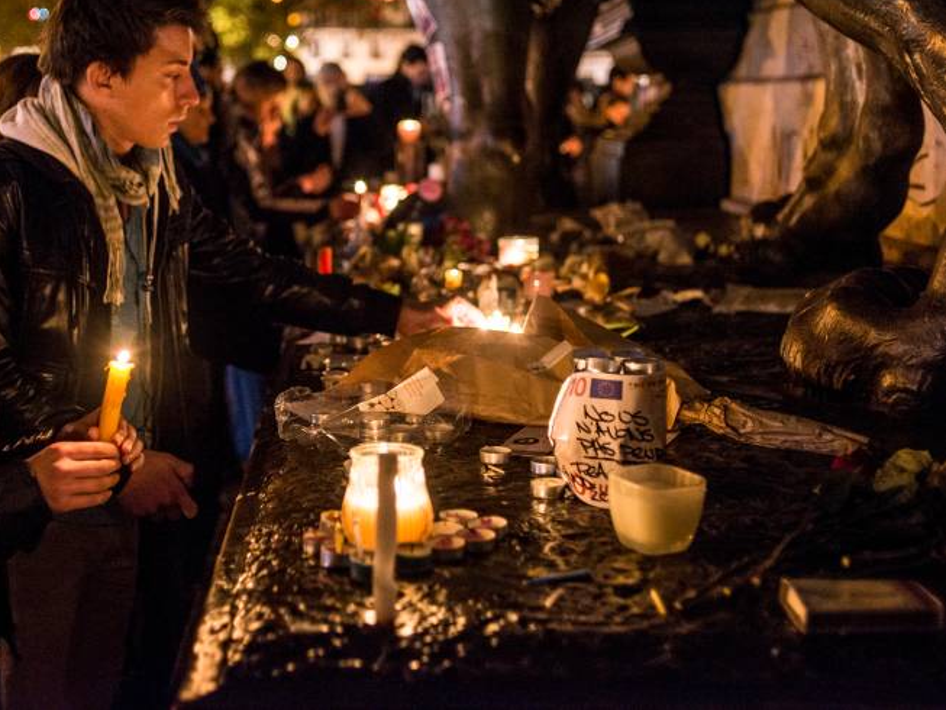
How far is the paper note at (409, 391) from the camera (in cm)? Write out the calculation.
Edge pixels: (360, 411), (432, 370)
Physical span ≈ 19.6 cm
Span in pixels = √((432 − 360)² + (411 − 370)²) = 83 px
Focal length ≈ 1270 px
Distance from the camera = focal length × physical span ÷ span in pixels = 1270 × 19.6 ÷ 83 = 299.9 cm
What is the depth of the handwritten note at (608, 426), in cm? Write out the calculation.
Edge pixels: (606, 368), (606, 508)
Physical span ≈ 25.9 cm
Span in pixels = 508 − 368 = 140 px
Distance from the camera = focal length × physical span ÷ span in pixels = 1270 × 25.9 ÷ 140 = 234.9 cm
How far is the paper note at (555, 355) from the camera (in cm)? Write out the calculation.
Edge pixels: (540, 368), (571, 344)
Physical span ≈ 9.8 cm
Span in pixels = √((571 − 540)² + (368 − 344)²) = 39 px
Distance from the camera = focal length × physical span ÷ span in pixels = 1270 × 9.8 ÷ 39 = 319.1 cm
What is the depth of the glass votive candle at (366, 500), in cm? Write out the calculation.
Edge pixels: (371, 442), (371, 551)
Physical span ≈ 18.6 cm
Span in pixels = 551 − 442 = 109 px
Distance from the camera = focal length × physical span ÷ span in pixels = 1270 × 18.6 ÷ 109 = 216.7 cm
